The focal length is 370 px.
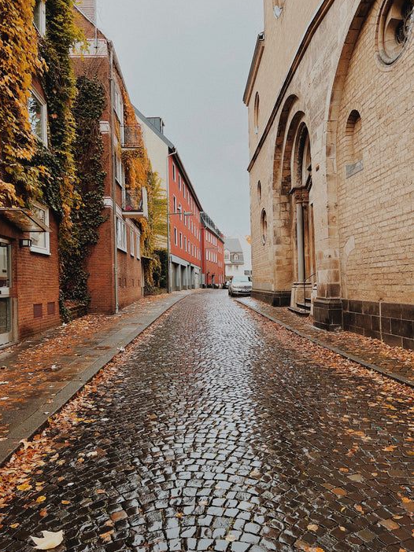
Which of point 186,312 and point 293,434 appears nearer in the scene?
point 293,434

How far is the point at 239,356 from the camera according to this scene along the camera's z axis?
22.8ft

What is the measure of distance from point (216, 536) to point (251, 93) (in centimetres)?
2705

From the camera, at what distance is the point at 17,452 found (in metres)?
3.19

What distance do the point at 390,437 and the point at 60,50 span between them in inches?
499

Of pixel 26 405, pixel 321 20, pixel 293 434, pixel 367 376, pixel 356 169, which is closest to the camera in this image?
pixel 293 434

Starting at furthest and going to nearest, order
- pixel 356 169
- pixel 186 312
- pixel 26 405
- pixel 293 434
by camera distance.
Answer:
pixel 186 312 > pixel 356 169 > pixel 26 405 > pixel 293 434

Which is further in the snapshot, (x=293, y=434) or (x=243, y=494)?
(x=293, y=434)

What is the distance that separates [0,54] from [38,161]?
2.43m

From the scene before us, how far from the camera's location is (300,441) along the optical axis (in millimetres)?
3323

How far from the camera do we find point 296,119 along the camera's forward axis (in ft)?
49.8

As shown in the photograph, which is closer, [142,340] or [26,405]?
[26,405]

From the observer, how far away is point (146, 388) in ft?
16.5

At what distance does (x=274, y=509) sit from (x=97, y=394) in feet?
10.3

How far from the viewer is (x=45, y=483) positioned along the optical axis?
2.74 meters

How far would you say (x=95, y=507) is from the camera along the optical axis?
2.41 m

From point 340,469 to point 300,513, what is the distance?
26.8 inches

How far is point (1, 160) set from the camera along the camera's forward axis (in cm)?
761

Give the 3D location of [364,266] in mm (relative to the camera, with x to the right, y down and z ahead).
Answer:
(3603, -208, 8566)

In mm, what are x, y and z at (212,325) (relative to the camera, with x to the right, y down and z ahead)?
(181, 1511, 11463)

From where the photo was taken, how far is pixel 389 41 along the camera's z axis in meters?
7.84

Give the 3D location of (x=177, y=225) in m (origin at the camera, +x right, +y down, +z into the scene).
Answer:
(-2.98, -5.13, 37.61)

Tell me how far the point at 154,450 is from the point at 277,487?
1110 mm
